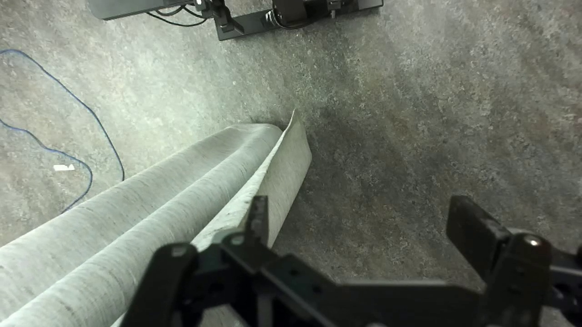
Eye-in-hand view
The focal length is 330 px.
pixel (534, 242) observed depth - 11.3 cm
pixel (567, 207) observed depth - 132.0 cm
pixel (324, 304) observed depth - 8.0 cm
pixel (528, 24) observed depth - 119.5 cm
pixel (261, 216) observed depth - 13.5 cm
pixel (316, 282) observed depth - 8.8 cm
